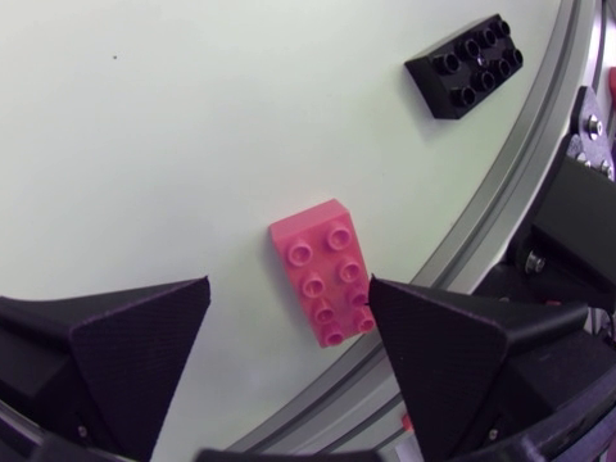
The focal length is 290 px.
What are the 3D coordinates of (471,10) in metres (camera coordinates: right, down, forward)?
(0.093, -0.116, 0.106)

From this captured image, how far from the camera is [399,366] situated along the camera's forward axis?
0.302ft

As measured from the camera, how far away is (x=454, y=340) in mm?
64

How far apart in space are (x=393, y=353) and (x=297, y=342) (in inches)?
2.77

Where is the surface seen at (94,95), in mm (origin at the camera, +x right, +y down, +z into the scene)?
(-91, -56, 90)

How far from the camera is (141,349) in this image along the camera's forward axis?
0.065m

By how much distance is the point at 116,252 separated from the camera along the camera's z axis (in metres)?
0.117

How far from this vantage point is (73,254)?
11.2 centimetres

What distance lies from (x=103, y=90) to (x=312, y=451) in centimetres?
22.2

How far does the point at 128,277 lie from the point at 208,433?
148 millimetres

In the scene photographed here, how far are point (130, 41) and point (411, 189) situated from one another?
5.71 inches

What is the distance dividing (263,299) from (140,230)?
0.067 meters

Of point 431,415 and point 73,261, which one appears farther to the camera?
point 73,261

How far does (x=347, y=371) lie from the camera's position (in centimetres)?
15.4

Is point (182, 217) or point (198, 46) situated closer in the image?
point (198, 46)

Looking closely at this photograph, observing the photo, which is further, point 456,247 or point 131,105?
point 456,247

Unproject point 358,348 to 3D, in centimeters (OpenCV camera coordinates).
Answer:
(3.0, 6.8, 15.8)

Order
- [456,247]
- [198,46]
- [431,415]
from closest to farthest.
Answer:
[431,415]
[198,46]
[456,247]

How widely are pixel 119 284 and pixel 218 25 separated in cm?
12.9

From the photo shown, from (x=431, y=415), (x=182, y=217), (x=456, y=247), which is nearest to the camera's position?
(x=431, y=415)

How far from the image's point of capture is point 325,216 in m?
0.113

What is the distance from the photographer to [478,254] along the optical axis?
0.123 m

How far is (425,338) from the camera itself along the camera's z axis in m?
0.078
